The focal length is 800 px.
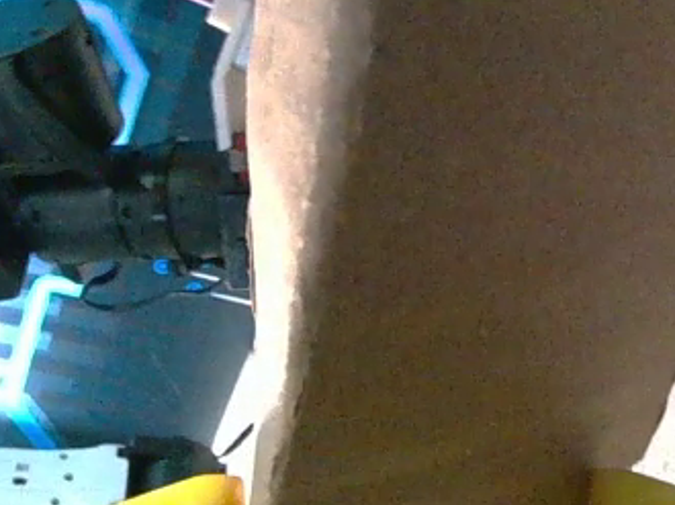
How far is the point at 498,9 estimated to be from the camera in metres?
0.059

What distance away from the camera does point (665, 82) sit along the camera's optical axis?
7.2 centimetres

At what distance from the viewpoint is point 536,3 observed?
0.060 meters

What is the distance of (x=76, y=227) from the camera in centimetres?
37.4

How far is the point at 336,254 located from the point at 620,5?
32 mm

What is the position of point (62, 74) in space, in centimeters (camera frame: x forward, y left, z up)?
(33.1, 11.1, 7.2)

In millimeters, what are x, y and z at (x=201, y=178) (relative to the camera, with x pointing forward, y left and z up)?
(360, 60, 33)

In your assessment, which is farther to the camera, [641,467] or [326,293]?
[641,467]

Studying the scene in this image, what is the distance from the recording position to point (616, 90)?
0.069 meters

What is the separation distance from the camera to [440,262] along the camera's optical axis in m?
0.066

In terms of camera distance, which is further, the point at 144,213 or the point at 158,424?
the point at 158,424

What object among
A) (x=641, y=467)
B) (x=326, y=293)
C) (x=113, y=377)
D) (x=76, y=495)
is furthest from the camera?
(x=113, y=377)

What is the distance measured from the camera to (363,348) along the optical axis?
6.5cm

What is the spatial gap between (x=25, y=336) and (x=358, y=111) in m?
0.933

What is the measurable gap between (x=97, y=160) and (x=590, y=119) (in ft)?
1.047

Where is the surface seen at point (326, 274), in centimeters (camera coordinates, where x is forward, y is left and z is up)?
(6.1, 0.1, -0.2)

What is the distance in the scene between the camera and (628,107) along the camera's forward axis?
70 mm

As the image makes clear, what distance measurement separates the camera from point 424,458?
73 mm

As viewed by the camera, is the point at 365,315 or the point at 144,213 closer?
the point at 365,315

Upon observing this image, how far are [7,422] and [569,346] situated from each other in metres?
0.983

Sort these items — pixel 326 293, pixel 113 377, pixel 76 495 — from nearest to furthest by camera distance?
pixel 326 293 < pixel 76 495 < pixel 113 377

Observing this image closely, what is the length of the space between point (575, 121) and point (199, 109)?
74.1cm
